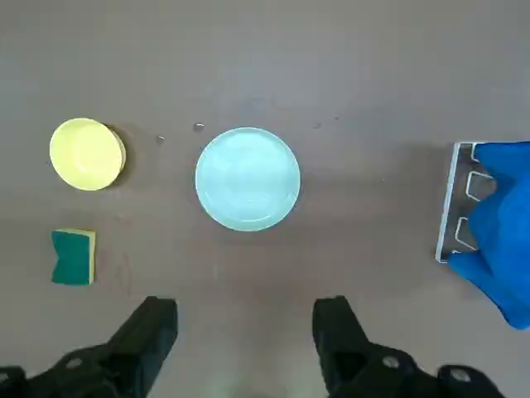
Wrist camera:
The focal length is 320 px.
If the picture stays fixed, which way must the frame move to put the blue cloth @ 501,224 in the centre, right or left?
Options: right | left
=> right
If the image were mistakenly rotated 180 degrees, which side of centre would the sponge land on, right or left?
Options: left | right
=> right
